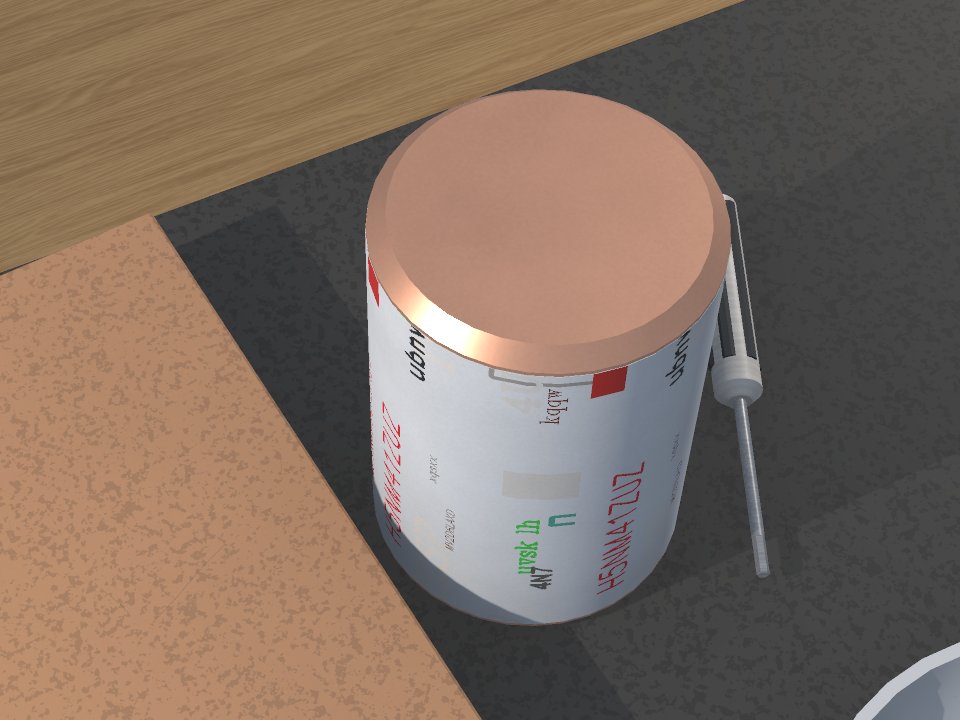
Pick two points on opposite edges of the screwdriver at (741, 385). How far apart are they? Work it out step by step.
Real size: about 1.2 cm
Edges: (713, 389), (761, 383)
Size in pixels = sqrt((761 - 713)^2 + (389 - 383)^2) = 48 px
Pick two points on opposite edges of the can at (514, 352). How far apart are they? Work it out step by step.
Real size: about 7.2 cm
Edges: (368, 323), (702, 390)
Size in pixels = sqrt((702 - 368)^2 + (390 - 323)^2) = 341 px
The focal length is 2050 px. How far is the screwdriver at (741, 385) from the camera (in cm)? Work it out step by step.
Depth = focal length * real size / size in pixels = 2050 * 1.2 / 48 = 51.2 cm
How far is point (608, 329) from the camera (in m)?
0.40
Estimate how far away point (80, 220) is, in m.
1.71
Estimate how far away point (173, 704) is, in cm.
43.4
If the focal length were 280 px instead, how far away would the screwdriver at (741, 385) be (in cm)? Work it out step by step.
Depth = focal length * real size / size in pixels = 280 * 1.2 / 48 = 7.0 cm
